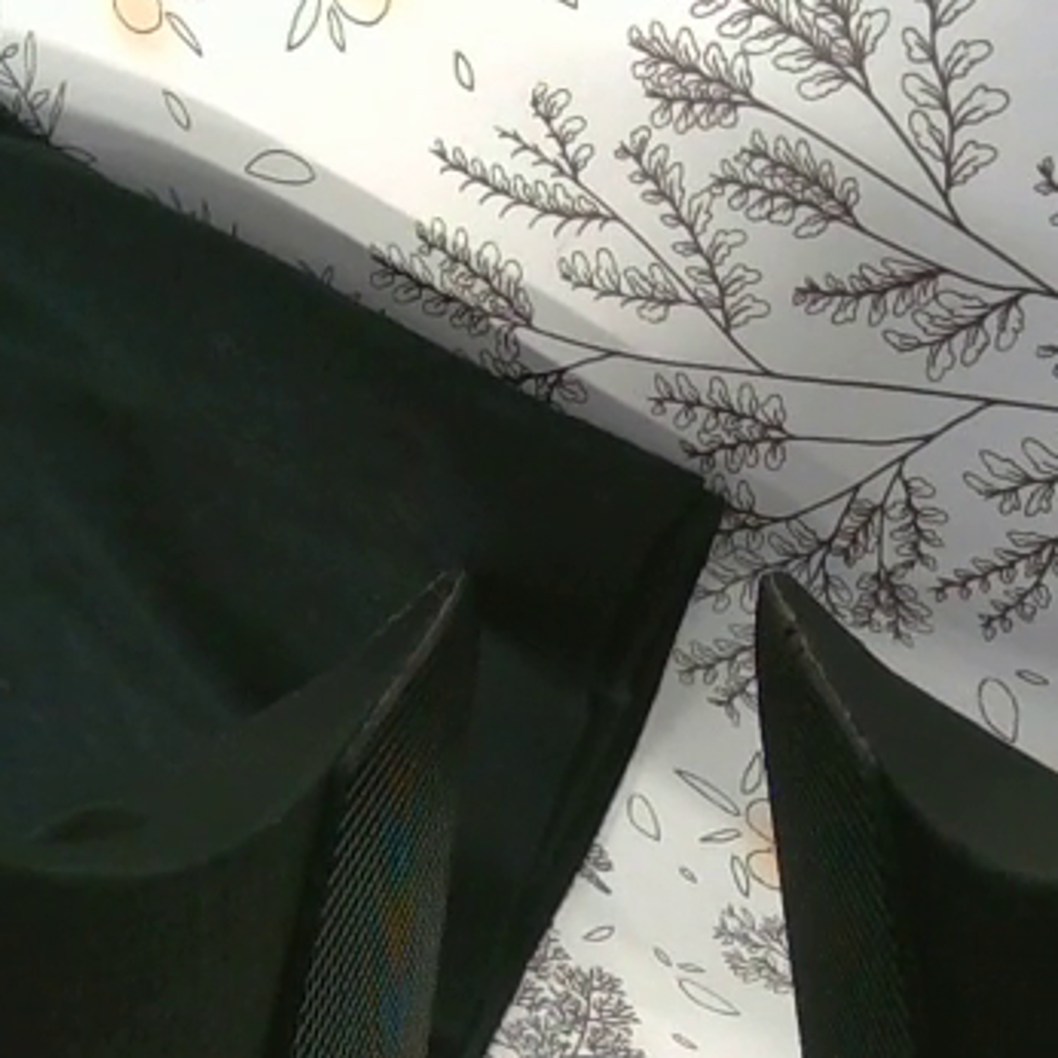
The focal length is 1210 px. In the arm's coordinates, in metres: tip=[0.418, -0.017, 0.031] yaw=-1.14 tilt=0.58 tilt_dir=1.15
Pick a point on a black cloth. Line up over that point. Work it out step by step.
Black cloth: pixel (35, 478)
Where the gripper would land: (651, 553)
Offset right in the image ≈ -0.112 m
Offset up in the image ≈ -0.011 m, after correcting for the viewing angle (in raw pixels, the point is above the landing spot)
Image right, in the arm's axes = (cos(yaw), sin(yaw)) = (cos(-1.14), sin(-1.14)) = (0.418, -0.909)
Image up, in the arm's axes = (-sin(yaw), cos(yaw)) = (0.909, 0.418)
Move = offset right × image right + offset up × image up = -0.112 × (0.418, -0.909) + (-0.011) × (0.909, 0.418) = (-0.057, 0.097) m
Goal = tip + move = (0.418, -0.017) + (-0.057, 0.097) = (0.361, 0.080) m
Length of the move = √((-0.057)² + 0.097²) = 0.113 m
Lined up before the move (within 0.02 m)? 0.113 ≥ 0.02, so no
